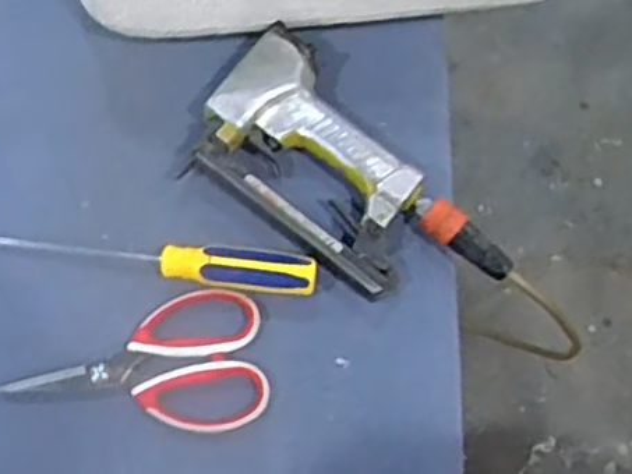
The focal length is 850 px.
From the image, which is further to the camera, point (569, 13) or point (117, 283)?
point (569, 13)

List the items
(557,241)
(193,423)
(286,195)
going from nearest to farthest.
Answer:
(193,423) → (286,195) → (557,241)

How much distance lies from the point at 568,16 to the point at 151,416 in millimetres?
1137

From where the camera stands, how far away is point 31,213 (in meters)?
0.647

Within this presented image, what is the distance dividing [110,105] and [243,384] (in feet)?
0.806

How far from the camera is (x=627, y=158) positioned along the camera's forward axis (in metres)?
1.466

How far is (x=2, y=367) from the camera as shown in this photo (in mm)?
604

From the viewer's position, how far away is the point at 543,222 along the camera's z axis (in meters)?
1.441

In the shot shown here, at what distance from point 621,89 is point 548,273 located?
0.345m

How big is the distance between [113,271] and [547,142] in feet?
3.336

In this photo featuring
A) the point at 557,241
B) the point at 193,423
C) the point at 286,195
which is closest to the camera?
the point at 193,423

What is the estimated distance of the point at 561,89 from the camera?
146.8 centimetres

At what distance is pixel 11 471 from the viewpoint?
58.3 centimetres

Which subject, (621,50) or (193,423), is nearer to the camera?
(193,423)

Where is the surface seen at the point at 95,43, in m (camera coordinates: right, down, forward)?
(-0.178, -0.156, 0.680)

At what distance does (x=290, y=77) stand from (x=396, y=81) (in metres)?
0.096

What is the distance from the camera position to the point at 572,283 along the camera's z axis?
1.433m

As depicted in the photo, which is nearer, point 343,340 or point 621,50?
point 343,340

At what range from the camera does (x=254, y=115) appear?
636 mm

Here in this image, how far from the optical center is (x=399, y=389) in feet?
2.058

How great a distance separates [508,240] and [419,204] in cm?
82.9

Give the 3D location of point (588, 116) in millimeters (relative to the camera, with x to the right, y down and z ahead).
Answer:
(462, -205, 1470)

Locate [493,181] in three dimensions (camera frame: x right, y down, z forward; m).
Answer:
(0.295, -0.092, 1.436)
